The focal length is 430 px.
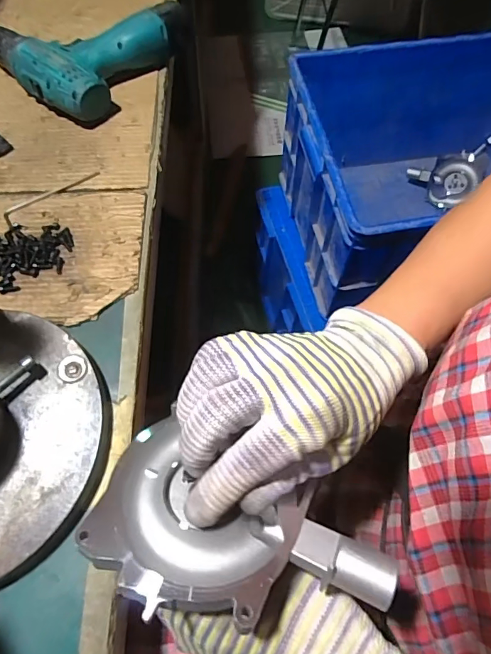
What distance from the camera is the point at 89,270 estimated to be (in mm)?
376

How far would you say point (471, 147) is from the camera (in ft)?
3.342

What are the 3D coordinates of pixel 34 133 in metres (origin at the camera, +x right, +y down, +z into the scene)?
(-0.235, -0.217, 0.461)

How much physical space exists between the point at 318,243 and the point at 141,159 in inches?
16.26

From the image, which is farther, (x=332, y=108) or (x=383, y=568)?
(x=332, y=108)

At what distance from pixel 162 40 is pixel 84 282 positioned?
32.5 cm

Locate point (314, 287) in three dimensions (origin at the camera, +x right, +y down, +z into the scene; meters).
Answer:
(0.135, -0.082, 0.849)

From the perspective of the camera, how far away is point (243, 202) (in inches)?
53.70

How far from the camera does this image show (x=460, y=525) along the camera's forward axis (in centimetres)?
22.5

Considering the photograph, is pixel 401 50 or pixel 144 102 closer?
pixel 144 102

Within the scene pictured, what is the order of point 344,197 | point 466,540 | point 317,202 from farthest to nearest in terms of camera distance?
1. point 317,202
2. point 344,197
3. point 466,540

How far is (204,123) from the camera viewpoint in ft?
4.175

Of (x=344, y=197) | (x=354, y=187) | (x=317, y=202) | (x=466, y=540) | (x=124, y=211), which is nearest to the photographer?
(x=466, y=540)

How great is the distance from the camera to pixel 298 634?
231 millimetres

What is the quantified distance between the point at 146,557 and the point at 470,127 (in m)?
1.095

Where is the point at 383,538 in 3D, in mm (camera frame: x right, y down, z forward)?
(102, 155, 331)

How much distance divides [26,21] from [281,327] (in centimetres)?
76.2

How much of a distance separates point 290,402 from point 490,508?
10.2cm

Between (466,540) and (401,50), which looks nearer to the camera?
(466,540)

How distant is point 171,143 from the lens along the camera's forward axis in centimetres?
121.6

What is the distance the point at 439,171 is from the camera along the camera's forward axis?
3.016 feet

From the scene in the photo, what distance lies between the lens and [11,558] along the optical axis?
0.266m

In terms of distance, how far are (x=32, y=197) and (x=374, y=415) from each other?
37.7cm
